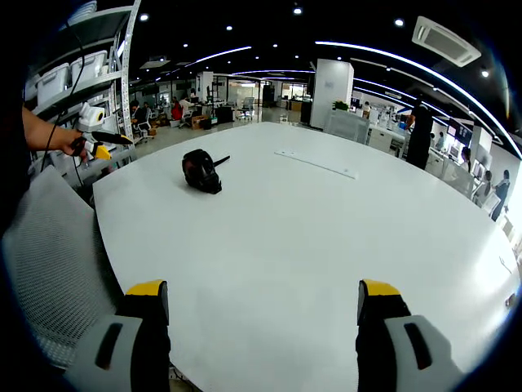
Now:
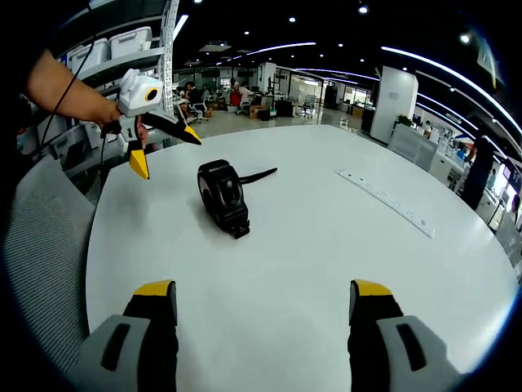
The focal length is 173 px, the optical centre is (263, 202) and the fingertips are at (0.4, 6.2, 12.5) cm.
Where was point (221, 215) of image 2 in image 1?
[203, 180]
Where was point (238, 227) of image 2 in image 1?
[214, 187]
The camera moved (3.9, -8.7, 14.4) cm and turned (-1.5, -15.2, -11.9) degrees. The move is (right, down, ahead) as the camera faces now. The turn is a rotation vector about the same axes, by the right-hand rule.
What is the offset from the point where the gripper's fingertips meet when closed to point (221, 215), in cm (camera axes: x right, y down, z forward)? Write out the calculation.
In image 1: (203, 180)
Lens distortion: small
Without the rotation = (203, 180) rotated by (1.5, 15.2, 11.9) degrees = (257, 170)
Parallax in y = 170 − 215 = -45 px
Pixels from centre = 170 − 202 = -32 px
Depth = (focal length × move down − pixels from centre × move ahead) ÷ parallax = (173 × (-8.7) − (-32) × 14.4) ÷ (-45) = (-1505.1 − (-460.8)) ÷ (-45) = -1044.3 ÷ (-45) = 23.2 cm
Right of the camera ≈ -5.8 cm
Down from the camera ≈ 1.7 cm
From the fingertips = (right, down, depth) − fingertips = (-5.8, 1.7, 23.2) − (0.4, 6.2, 12.5) = (-6.2, -4.5, 10.7) cm
Between the fingers? no
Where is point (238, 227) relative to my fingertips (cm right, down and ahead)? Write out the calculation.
In image 1: (214, 187)
Lens distortion: small
Without the rotation = (214, 187) rotated by (1.5, 15.2, 11.9) degrees = (265, 178)
Parallax in y = 178 − 227 = -49 px
Pixels from centre = 178 − 202 = -24 px
Depth = (focal length × move down − pixels from centre × move ahead) ÷ parallax = (173 × (-8.7) − (-24) × 14.4) ÷ (-49) = (-1505.1 − (-345.6)) ÷ (-49) = -1159.5 ÷ (-49) = 23.7 cm
Right of the camera = (x − centre x) × depth ÷ focal length = (238 − 263) × 23.7 ÷ 173 = -3.4 cm
Down from the camera = (y − centre y) × depth ÷ focal length = (227 − 202) × 23.7 ÷ 173 = 3.4 cm
From the fingertips = (right, down, depth) − fingertips = (-3.4, 3.4, 23.7) − (0.4, 6.2, 12.5) = (-3.8, -2.8, 11.2) cm
Between the fingers? no
